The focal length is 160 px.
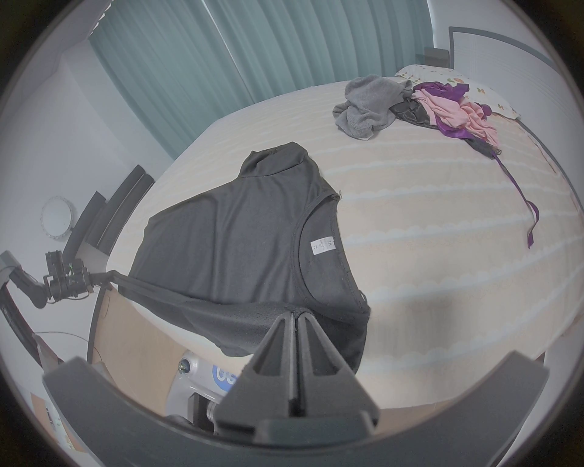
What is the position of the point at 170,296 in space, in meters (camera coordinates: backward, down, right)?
(-0.228, 0.113, -0.217)

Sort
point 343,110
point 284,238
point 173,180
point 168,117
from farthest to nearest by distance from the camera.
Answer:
point 168,117 > point 173,180 > point 343,110 > point 284,238

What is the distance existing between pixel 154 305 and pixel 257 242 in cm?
24.9

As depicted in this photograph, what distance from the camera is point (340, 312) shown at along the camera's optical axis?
156mm

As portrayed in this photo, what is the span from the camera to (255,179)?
34.2 cm

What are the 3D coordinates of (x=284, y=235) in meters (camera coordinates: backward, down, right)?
(-0.239, 0.003, -0.010)

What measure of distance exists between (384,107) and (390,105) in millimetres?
38

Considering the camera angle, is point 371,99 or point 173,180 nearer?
point 371,99

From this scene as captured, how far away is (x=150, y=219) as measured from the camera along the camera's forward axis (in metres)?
0.447

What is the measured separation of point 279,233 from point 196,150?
0.880m

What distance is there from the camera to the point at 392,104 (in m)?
0.313

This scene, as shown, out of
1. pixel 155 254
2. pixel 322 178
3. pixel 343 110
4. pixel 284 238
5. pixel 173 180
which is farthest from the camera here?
pixel 173 180

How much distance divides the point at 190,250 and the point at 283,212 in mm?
210

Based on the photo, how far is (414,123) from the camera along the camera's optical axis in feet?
0.996

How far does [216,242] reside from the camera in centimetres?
27.7

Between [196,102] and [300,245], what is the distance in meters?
2.082

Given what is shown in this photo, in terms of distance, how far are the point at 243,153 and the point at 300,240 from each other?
0.398 metres

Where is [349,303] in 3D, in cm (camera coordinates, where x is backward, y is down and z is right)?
(-16.3, 7.9, 6.5)

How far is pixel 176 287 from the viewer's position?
0.245 metres

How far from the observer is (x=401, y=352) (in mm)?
120

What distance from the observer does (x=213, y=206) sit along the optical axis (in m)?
0.344

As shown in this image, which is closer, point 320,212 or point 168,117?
point 320,212

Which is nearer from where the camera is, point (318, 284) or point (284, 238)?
point (318, 284)
